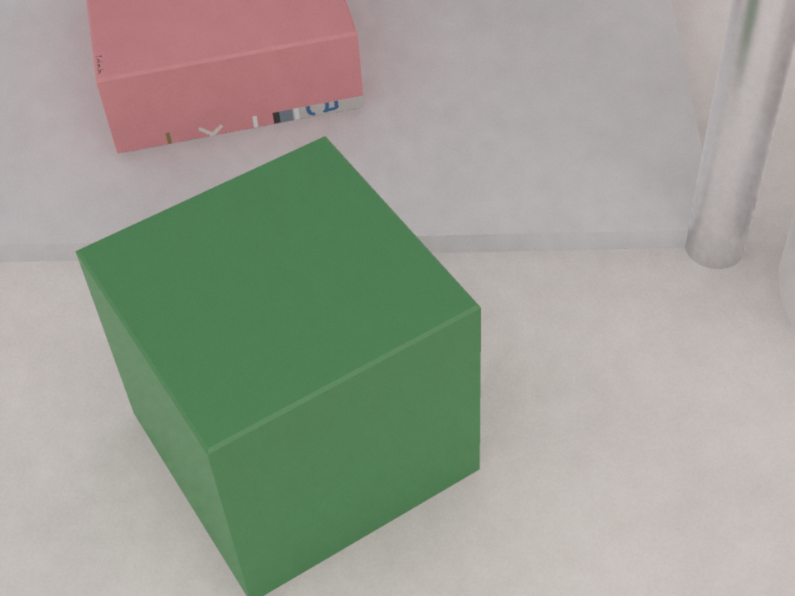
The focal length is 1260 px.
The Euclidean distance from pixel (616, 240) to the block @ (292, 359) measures 129 mm.
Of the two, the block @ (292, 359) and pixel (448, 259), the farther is pixel (448, 259).
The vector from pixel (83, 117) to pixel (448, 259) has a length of 123 mm.
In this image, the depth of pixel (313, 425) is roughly 251 mm.
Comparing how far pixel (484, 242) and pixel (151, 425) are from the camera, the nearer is pixel (151, 425).
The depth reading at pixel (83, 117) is 383 mm.
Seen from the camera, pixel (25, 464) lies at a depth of 312 mm.
